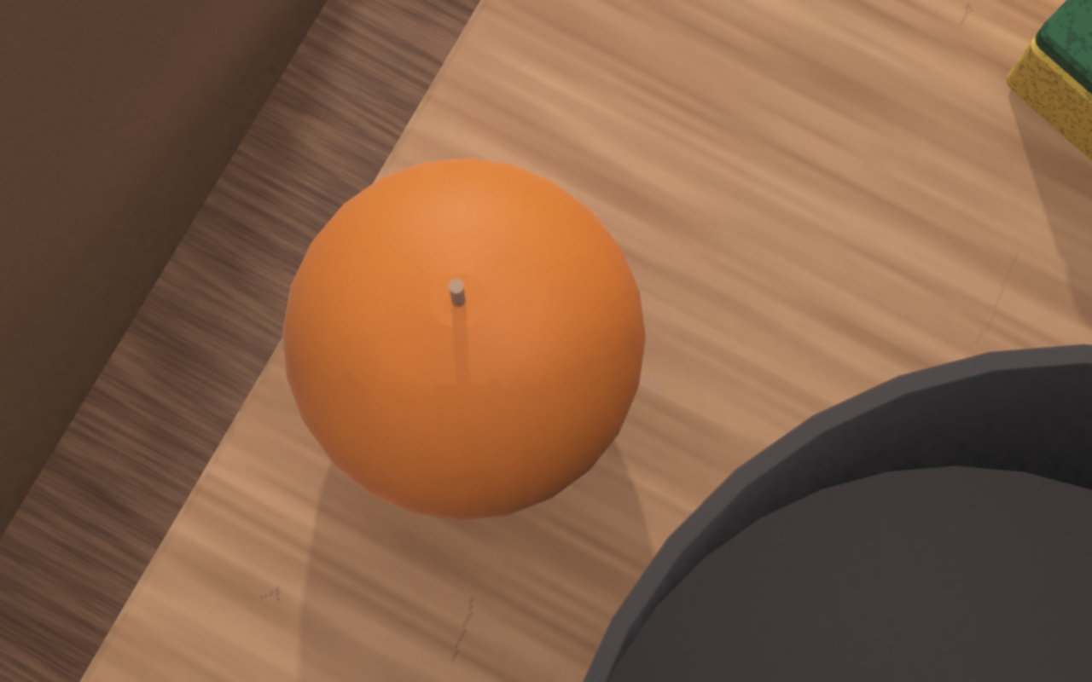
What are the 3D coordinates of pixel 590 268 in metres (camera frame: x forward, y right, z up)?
(0.335, 0.008, 0.013)

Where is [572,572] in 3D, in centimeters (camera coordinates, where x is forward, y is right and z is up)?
(37.8, 0.5, -4.7)

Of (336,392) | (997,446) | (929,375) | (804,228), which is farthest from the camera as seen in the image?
(804,228)

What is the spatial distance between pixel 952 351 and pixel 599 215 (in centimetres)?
7.9

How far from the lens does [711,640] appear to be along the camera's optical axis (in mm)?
371

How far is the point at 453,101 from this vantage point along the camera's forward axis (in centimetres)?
39.9

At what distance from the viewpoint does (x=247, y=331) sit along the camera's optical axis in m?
1.261

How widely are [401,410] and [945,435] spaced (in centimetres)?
10.0

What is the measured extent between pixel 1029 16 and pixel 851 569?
12.7 cm

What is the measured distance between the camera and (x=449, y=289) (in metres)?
0.325

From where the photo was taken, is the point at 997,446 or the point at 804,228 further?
the point at 804,228

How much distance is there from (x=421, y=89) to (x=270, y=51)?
11.0 centimetres

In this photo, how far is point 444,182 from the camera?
1.109 ft

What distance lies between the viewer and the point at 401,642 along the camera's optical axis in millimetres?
374

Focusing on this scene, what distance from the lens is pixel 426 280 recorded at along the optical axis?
12.83 inches

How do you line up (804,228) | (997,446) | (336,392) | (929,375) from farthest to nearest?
(804,228)
(997,446)
(336,392)
(929,375)

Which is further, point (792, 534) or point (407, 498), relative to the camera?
point (792, 534)

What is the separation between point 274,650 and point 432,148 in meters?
0.109

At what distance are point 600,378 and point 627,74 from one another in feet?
0.303

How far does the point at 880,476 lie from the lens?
1.240ft

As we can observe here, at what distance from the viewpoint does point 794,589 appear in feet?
1.224

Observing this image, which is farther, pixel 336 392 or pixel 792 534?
pixel 792 534

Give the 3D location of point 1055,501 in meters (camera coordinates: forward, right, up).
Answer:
(0.377, 0.103, -0.032)
